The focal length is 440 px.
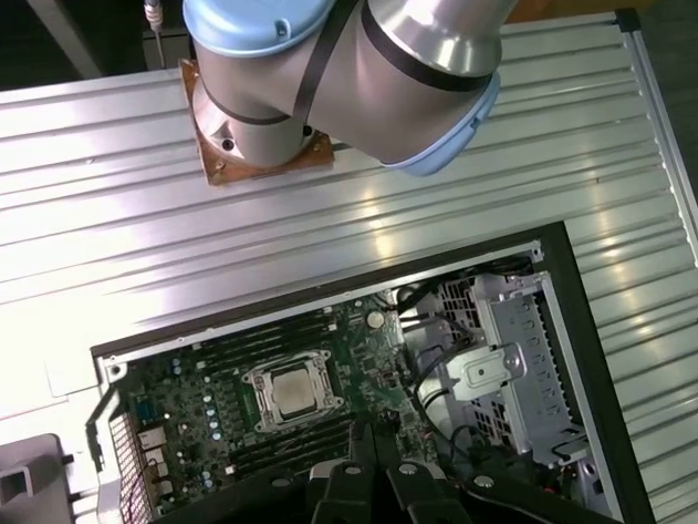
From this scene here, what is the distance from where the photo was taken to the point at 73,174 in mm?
503

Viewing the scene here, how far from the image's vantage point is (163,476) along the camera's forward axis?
44.5 cm

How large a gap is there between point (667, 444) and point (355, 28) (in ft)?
2.237

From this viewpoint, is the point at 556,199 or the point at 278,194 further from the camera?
the point at 556,199

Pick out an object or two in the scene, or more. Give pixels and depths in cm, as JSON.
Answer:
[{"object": "cpu", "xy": [287, 391], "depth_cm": 48.9}]

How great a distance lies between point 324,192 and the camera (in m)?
0.562

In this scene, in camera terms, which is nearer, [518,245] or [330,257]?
[518,245]

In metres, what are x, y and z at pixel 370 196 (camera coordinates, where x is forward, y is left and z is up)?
(0.574, -0.027, 0.085)

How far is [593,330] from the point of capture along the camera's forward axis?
0.418 m

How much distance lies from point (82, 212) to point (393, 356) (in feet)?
1.311

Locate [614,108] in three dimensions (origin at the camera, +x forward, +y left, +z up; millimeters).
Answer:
(671, -407, 236)

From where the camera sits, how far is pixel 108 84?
1.721 ft

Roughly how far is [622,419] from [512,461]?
0.116 meters

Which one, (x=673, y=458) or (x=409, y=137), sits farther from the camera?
(x=673, y=458)

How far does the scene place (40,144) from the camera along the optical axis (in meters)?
0.500

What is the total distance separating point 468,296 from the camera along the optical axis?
486 mm

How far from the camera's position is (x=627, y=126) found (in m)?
0.671

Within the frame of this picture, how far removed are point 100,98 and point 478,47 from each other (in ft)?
1.494
